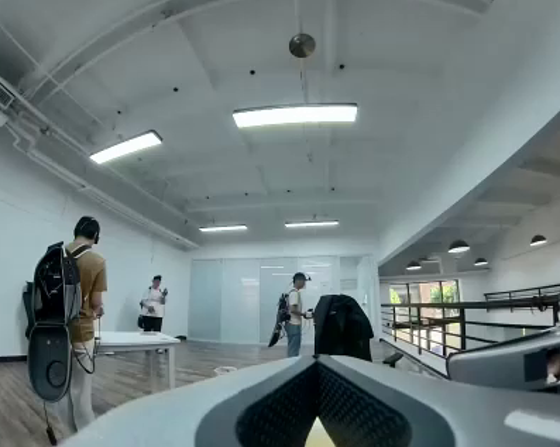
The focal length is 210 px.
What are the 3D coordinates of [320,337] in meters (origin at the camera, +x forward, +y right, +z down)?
(1.342, 0.278, 0.806)

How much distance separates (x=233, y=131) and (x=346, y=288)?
165.73 inches

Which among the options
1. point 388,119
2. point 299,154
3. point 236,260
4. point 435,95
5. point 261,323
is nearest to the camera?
point 435,95

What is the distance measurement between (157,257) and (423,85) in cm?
607.2

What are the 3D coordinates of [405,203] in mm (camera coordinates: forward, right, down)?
(3555, 2303, -423)

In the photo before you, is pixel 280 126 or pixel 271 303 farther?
pixel 271 303

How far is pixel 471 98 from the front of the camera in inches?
62.52

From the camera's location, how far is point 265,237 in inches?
229.15

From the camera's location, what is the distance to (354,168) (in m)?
4.064

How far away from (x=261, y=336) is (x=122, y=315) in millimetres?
3096

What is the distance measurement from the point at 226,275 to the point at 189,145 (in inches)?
132.43

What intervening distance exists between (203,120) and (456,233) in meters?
6.992

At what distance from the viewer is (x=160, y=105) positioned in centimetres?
271.2

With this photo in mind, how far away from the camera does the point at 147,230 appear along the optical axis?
470.4cm

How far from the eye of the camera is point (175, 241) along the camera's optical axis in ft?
18.381

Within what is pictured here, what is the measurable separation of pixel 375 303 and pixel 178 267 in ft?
17.213

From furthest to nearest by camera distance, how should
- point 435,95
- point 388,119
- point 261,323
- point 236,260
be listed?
point 236,260 → point 261,323 → point 388,119 → point 435,95

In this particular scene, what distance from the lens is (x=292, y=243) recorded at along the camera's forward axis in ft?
18.462

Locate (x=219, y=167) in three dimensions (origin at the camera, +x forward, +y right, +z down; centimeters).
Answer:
(412.1, -117.6, -110.2)

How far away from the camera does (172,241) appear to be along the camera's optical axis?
5.500 m

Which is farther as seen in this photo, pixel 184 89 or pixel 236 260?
pixel 236 260

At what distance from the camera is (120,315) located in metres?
3.496

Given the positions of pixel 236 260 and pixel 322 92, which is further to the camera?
pixel 236 260
